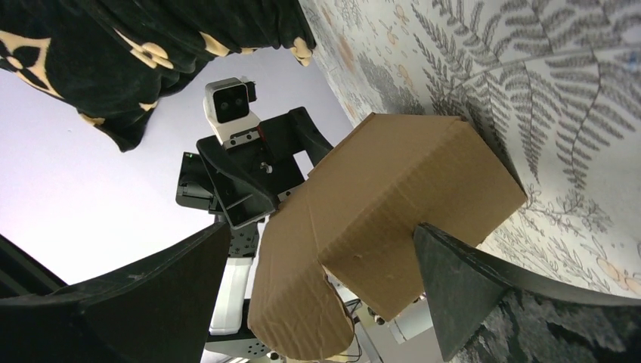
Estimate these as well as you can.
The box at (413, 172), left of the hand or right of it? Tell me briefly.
Right, that's it.
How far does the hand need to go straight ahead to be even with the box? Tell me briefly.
1.6 cm in the pointing direction.
